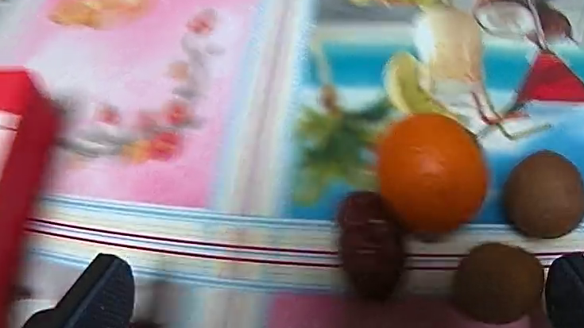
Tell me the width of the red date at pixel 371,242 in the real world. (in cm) Roughly 1.7 cm.
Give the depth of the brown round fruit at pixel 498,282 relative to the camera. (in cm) Estimated at 11.1 cm.
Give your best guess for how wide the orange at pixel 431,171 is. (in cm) Roughly 2.8 cm.
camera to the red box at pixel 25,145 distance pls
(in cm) Estimated at 13.5 cm.
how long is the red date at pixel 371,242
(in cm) 2.8 cm end to end.
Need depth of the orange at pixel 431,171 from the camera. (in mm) Depth: 116 mm.
